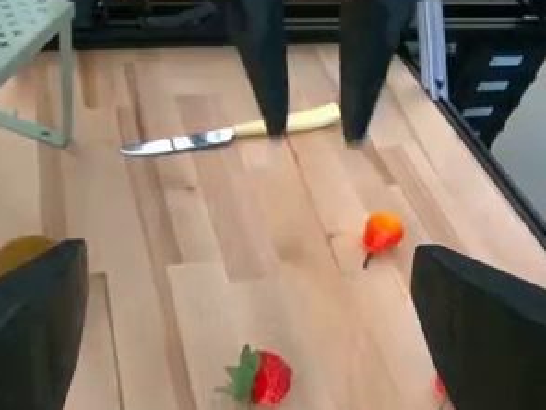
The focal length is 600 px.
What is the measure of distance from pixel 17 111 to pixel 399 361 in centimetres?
37.3

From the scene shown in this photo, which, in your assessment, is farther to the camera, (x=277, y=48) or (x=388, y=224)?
(x=388, y=224)

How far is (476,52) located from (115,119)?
0.466 m

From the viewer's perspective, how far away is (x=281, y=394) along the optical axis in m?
0.372

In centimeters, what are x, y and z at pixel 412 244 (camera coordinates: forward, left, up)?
(50.1, -11.0, -3.1)

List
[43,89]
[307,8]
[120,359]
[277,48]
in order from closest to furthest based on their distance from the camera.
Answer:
[277,48], [120,359], [43,89], [307,8]

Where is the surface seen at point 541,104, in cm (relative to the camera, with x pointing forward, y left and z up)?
(221.4, -94.0, 36.0)

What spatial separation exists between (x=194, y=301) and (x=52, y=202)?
0.139 metres

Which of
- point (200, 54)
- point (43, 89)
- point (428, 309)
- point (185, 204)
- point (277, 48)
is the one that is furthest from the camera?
point (200, 54)

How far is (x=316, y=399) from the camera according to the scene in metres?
0.393

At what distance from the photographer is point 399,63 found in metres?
0.685

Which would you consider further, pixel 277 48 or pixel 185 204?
pixel 185 204

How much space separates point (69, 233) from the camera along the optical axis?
17.08 inches

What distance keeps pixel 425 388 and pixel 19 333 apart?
1.250ft

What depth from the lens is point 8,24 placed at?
0.368m

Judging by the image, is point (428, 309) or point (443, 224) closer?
point (428, 309)

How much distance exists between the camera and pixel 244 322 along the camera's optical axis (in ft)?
1.374

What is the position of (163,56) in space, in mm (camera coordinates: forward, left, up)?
(607, 115, 155)

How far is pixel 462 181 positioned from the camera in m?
0.566

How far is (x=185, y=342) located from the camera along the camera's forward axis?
0.399 meters

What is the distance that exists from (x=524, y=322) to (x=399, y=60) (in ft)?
2.107

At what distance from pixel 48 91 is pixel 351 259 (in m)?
0.311

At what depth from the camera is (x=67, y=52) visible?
0.429 m
